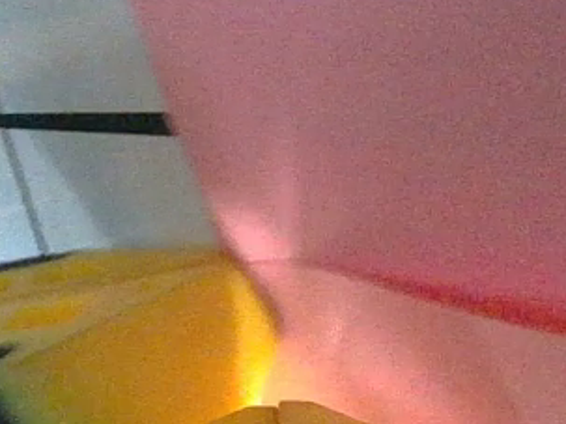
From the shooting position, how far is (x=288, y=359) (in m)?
0.11

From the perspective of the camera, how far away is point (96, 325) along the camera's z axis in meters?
0.09

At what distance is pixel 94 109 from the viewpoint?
135 millimetres

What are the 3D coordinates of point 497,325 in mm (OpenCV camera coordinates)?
(22, 12, 78)

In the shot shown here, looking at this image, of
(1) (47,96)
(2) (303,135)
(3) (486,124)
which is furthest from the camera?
(1) (47,96)

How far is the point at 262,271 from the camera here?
4.34 inches

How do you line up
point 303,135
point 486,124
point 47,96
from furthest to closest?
point 47,96 > point 303,135 > point 486,124

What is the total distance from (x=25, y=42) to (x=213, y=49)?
6.8cm

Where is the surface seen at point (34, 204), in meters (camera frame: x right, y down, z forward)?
(-0.062, -0.002, 0.183)

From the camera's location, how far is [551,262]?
7.0cm

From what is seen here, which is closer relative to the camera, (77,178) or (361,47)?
(361,47)

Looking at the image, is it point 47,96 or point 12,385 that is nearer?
point 12,385

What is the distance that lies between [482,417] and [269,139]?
1.66 inches

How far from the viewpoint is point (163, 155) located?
121 mm

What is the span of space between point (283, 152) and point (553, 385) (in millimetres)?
42

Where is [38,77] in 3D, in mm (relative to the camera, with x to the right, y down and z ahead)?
(-51, -28, 151)

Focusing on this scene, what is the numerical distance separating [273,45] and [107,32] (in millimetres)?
43

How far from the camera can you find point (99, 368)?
88mm

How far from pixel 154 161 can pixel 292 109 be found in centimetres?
4.1

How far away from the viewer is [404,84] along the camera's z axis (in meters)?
0.07

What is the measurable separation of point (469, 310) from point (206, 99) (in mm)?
48

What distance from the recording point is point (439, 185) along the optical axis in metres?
0.08

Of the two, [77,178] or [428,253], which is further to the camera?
[77,178]
